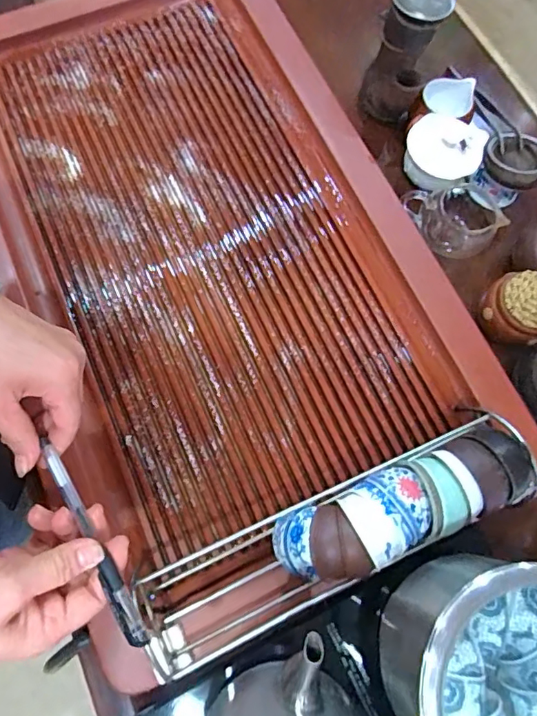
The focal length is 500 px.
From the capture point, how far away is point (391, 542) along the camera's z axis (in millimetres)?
408

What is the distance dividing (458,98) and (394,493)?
532 mm

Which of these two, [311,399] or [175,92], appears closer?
[311,399]

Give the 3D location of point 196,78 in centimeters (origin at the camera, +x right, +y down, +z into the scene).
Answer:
(-9.2, -35.6, 61.1)

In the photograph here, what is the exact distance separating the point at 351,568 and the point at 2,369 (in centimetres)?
30.5

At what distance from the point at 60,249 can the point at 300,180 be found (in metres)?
0.287

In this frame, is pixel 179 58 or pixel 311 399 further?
pixel 179 58

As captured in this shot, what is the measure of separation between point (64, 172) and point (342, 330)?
0.373 metres

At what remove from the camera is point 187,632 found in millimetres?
448

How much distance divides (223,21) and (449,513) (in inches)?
25.60

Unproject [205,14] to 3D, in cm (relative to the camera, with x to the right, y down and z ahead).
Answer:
(-8.4, -46.0, 64.2)

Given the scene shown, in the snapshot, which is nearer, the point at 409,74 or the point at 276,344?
the point at 276,344

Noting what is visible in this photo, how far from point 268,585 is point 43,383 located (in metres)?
0.286

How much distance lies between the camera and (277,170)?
1.918ft

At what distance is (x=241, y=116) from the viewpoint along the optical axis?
0.604m

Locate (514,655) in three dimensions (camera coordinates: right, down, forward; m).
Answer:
(0.181, 0.220, 0.391)

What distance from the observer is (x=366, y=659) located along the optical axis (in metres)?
0.466

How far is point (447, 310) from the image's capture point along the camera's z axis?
0.547m

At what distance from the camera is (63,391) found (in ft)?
1.039

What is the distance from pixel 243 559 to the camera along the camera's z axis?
48.4 cm

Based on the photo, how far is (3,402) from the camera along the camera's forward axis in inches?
12.09
